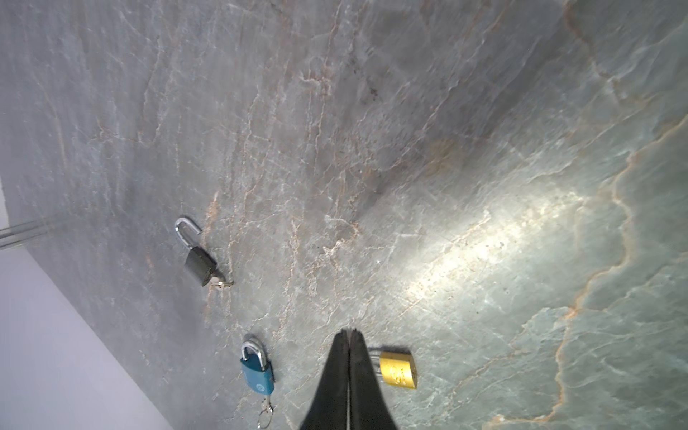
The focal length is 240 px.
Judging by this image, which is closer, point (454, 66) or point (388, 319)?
point (454, 66)

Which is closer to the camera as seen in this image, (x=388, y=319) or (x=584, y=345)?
(x=584, y=345)

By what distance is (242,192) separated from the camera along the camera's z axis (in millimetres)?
203

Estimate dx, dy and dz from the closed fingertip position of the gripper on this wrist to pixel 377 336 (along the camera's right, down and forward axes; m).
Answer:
(0.025, 0.047, 0.100)

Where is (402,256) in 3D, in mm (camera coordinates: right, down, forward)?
(37, 31, 162)

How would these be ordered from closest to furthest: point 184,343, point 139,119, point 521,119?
point 521,119 < point 139,119 < point 184,343

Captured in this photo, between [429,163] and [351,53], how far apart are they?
0.237 feet

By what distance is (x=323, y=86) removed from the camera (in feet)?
0.48

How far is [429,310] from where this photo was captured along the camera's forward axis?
0.17 m

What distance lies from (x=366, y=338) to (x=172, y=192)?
0.23 meters

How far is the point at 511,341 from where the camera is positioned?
150 mm

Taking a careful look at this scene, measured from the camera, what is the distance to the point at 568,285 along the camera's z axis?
0.13 m

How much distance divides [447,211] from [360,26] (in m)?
0.11

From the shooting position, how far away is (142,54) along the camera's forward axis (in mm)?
200

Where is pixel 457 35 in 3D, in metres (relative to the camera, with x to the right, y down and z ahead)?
(0.051, -0.076, 0.113)

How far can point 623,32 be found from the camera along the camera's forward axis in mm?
93

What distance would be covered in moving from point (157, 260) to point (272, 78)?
0.28m

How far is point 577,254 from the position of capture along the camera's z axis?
12.2 centimetres

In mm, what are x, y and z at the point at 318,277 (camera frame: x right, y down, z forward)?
(-25, 54, 199)

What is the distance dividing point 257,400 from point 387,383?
219 millimetres

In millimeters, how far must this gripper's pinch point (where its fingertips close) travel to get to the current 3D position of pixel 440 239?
85

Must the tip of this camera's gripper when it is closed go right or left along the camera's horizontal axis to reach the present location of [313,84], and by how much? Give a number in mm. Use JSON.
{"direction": "left", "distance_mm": 20}

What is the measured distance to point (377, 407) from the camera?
60 mm

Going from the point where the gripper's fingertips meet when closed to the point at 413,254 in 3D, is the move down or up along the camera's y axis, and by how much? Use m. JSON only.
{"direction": "up", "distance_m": 0.021}

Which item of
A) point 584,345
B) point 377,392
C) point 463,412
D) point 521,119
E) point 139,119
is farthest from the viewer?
point 139,119

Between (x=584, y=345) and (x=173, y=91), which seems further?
(x=173, y=91)

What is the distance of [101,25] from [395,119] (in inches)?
10.63
